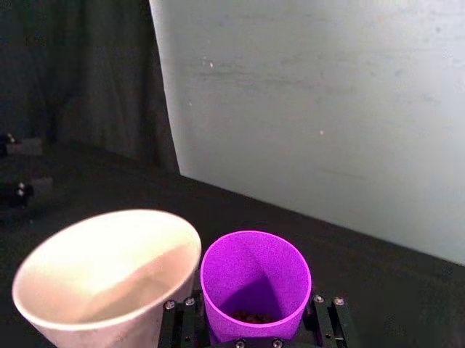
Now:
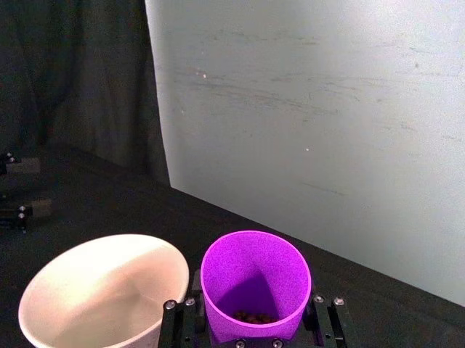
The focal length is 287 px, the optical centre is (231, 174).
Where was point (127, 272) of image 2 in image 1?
[135, 252]
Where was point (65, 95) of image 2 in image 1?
[72, 91]
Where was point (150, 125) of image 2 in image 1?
[158, 119]
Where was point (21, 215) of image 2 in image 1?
[20, 192]
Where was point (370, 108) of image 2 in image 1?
[387, 82]
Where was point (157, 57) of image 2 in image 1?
[162, 50]
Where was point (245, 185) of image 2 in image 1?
[258, 176]
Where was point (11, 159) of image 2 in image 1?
[12, 140]
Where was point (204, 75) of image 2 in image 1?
[211, 64]
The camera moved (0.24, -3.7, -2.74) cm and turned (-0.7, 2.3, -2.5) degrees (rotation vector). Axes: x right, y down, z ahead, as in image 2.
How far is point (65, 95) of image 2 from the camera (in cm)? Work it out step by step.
In image 1: (72, 91)
Lens distortion: small
With the camera's turn undone = (72, 91) rotated by (0.7, -2.3, 2.5) degrees = (60, 78)
Parallax in y = 78 − 95 = -17 px
Pixels from centre = 78 − 174 = -96 px
Depth = (focal length × move down − pixels from centre × move ahead) / parallax = (287 × (-3.7) − (-96) × (-2.74)) / (-17) = (-1061.9 − 263.04) / (-17) = -1324.94 / (-17) = 77.9 cm
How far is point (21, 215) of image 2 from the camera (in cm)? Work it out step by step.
In image 1: (20, 192)
Lens distortion: small
With the camera's turn undone = (20, 192) rotated by (0.7, -2.3, 2.5) degrees = (1, 179)
Parallax in y = 179 − 215 = -36 px
Pixels from centre = 179 − 174 = 5 px
Depth = (focal length × move down − pixels from centre × move ahead) / parallax = (287 × (-3.7) − 5 × (-2.74)) / (-36) = (-1061.9 − (-13.7)) / (-36) = -1048.2 / (-36) = 29.1 cm
